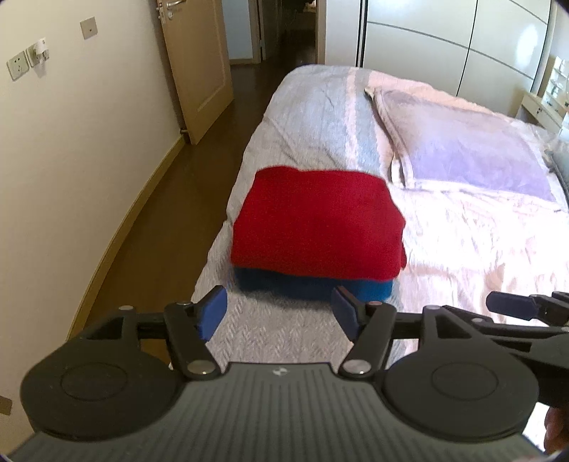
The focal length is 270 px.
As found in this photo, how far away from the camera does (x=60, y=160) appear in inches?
30.48

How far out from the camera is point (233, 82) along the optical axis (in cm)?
239.7

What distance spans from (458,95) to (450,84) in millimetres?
141

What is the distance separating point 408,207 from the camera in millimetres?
590

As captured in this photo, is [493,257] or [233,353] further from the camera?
[493,257]

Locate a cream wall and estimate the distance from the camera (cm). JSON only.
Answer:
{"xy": [71, 149], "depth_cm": 82.2}

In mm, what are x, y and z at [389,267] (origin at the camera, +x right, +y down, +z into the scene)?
(166, 59, 378)

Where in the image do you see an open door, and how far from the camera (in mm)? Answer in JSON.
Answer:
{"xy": [199, 68], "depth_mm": 1489}

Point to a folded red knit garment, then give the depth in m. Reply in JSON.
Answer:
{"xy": [317, 222], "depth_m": 0.405}

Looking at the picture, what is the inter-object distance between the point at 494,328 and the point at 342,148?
2.202 feet

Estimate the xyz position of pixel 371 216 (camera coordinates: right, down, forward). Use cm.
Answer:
(14.8, -1.9, 41.8)

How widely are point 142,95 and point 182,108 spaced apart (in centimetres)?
31.5

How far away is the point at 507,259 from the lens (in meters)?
0.499

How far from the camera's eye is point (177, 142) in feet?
5.335

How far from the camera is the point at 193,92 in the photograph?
4.969ft

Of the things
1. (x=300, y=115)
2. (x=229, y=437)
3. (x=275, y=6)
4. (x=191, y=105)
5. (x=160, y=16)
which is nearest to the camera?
(x=229, y=437)

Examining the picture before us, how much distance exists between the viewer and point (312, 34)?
10.997 ft

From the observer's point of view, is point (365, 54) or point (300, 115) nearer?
point (300, 115)

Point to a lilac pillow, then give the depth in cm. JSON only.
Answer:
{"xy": [473, 160], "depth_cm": 60.4}

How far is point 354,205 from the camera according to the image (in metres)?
0.431

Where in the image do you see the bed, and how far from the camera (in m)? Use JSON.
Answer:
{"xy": [306, 117], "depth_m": 0.756}

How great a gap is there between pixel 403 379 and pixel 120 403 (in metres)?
0.066
